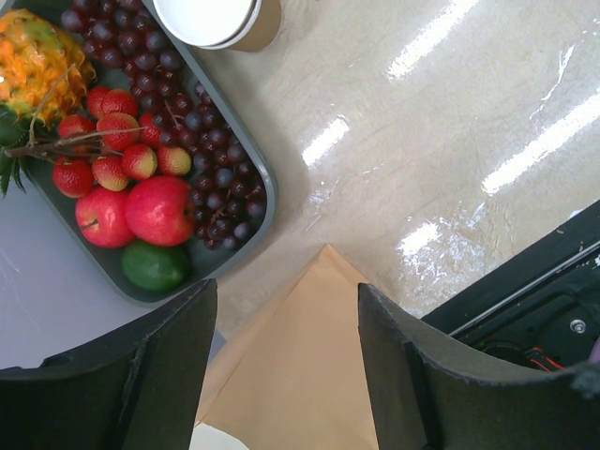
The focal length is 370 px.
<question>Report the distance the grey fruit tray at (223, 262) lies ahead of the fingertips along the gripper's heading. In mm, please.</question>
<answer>about 165 millimeters</answer>
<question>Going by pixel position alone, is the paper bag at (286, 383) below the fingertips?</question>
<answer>yes</answer>
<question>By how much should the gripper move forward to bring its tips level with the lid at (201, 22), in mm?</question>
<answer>about 229 millimeters</answer>
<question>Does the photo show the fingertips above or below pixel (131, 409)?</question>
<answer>above</answer>
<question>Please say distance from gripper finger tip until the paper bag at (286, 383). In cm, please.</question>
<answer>about 9.7 centimeters</answer>
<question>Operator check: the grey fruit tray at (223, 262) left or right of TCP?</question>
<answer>left</answer>
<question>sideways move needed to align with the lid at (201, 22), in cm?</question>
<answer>left: 7.3 centimeters</answer>
